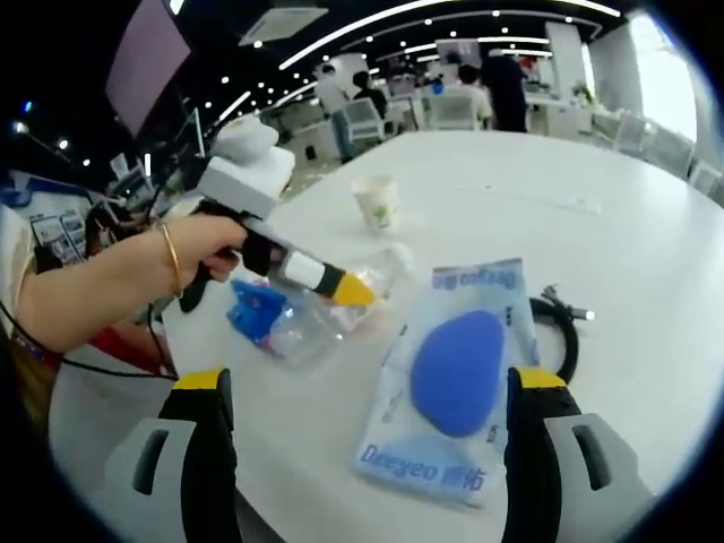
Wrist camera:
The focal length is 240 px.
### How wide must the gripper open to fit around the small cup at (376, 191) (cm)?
Around 6.0 centimeters

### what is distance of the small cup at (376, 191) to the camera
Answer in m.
Around 0.330 meters

